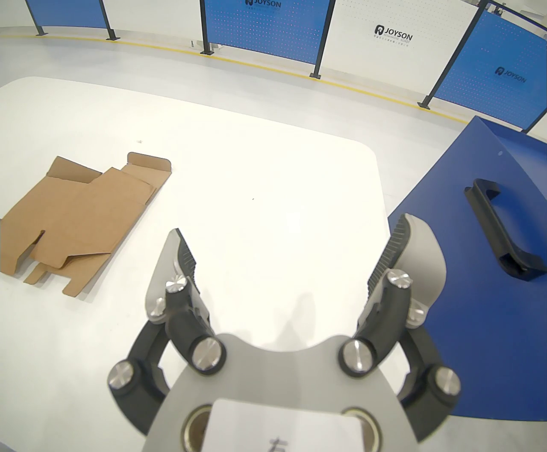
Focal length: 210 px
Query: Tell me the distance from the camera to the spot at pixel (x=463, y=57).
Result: 7 feet
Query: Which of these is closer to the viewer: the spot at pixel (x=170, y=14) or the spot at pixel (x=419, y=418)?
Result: The spot at pixel (x=419, y=418)
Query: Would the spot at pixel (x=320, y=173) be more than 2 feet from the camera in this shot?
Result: No
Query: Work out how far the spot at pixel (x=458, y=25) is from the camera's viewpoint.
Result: 6 feet
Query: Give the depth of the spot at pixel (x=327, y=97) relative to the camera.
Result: 8 feet
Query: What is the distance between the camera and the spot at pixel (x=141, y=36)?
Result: 9 feet
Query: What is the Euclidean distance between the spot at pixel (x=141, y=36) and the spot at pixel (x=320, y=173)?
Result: 13 feet
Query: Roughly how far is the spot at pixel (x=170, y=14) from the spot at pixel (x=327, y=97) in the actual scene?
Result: 7 feet
